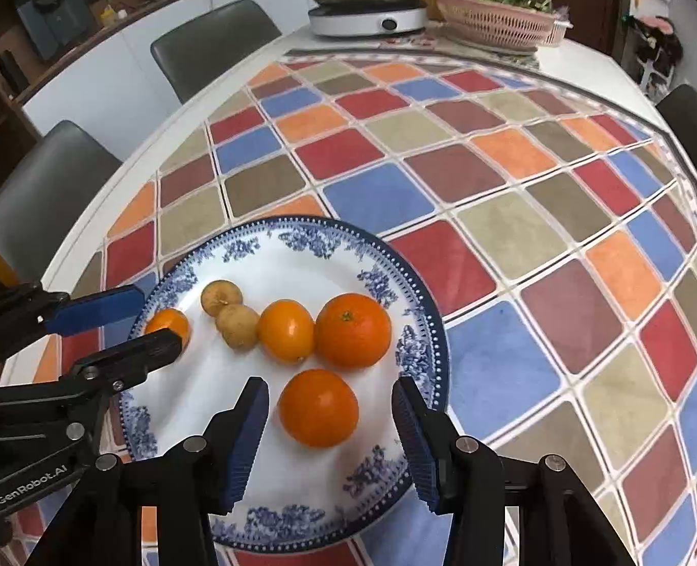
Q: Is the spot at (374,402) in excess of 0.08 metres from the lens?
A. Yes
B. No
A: A
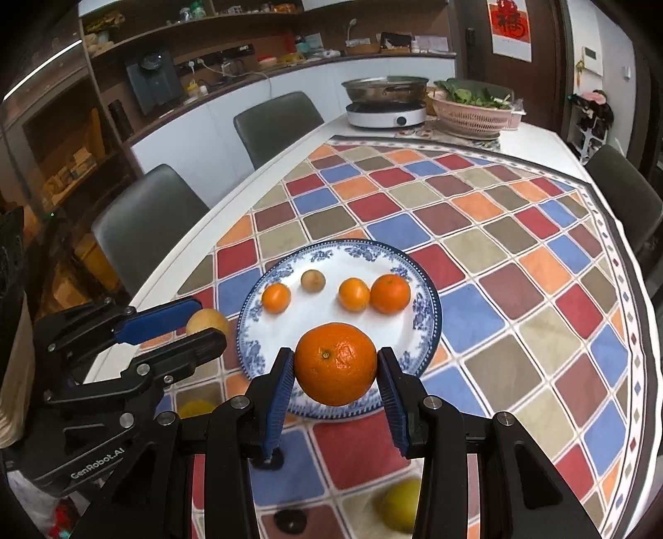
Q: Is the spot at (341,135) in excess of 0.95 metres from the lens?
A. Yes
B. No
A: B
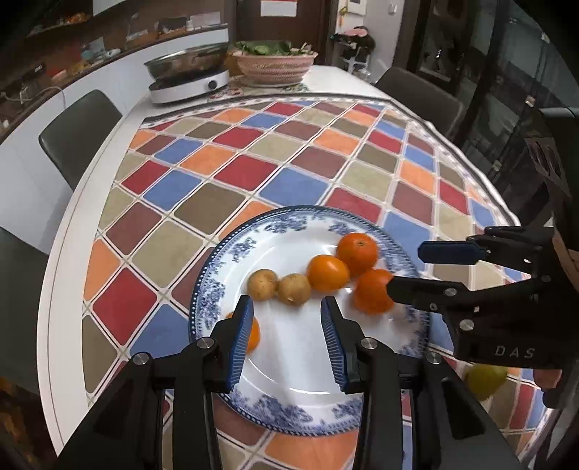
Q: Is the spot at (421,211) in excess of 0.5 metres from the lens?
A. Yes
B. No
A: B
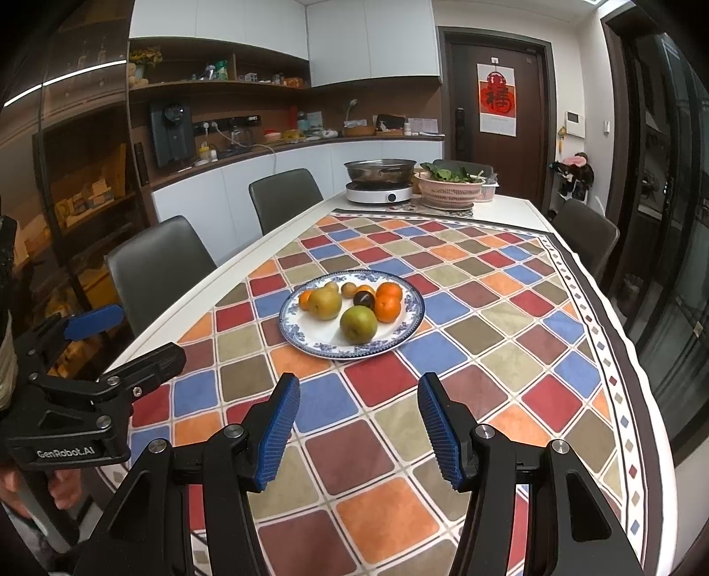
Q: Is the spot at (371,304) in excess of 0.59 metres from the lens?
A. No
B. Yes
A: A
